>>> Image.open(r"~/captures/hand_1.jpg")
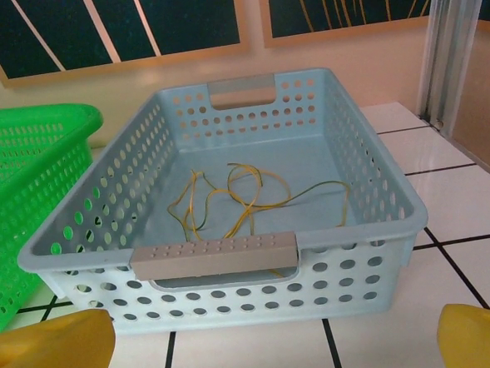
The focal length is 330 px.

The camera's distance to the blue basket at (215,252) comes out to 15.2cm.
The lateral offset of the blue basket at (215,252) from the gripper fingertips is 2.6cm left.
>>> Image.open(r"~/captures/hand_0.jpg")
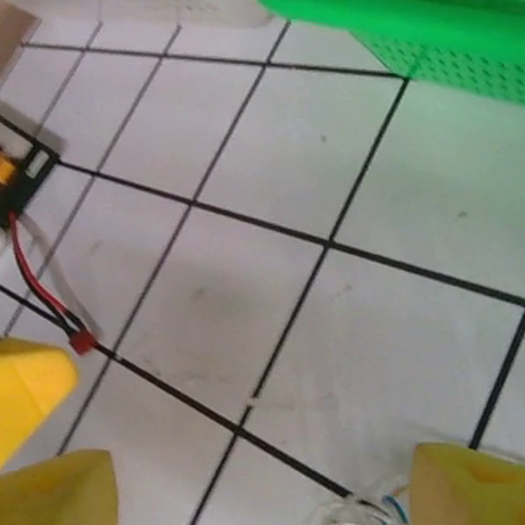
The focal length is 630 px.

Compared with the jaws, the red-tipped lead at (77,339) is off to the left.
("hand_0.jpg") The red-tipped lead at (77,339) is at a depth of 36.6cm.
